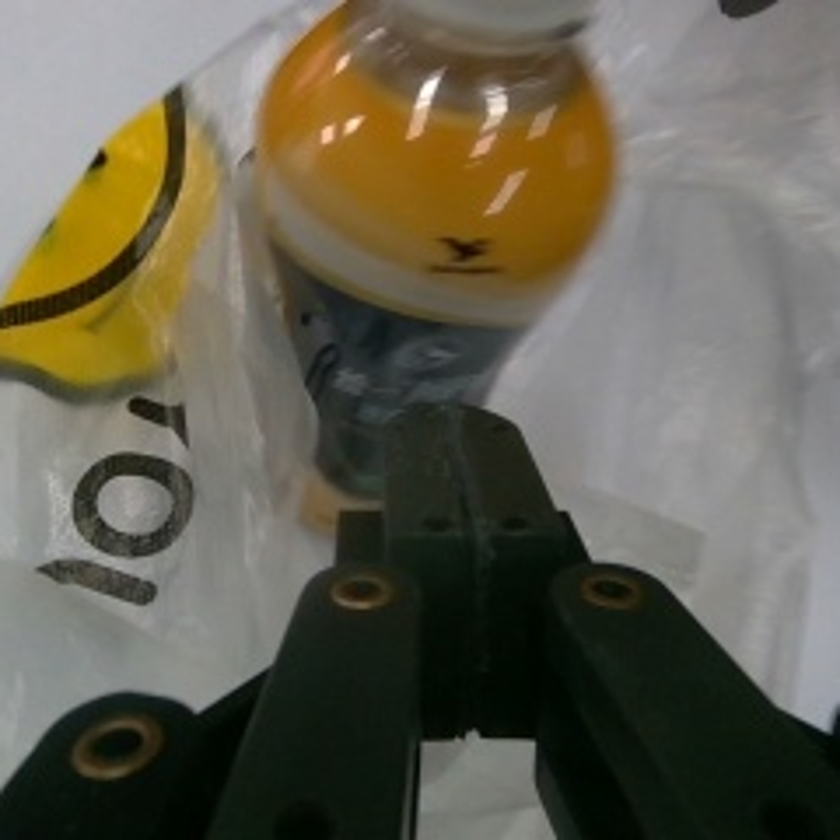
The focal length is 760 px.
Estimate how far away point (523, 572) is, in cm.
8.0
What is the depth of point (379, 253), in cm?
11.3
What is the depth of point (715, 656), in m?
0.062
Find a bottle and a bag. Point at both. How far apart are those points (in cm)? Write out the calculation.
Bottle: pixel (435, 194), depth ≈ 10.7 cm
Bag: pixel (103, 526), depth ≈ 20.1 cm
Difference across the image ≈ 10.0 cm
Depth difference = 20.1 − 10.7 = 9.4 cm
Straight-line distance = √(difference across the image² + depth difference²) = √(10.0² + 9.4²) = 13.7 cm
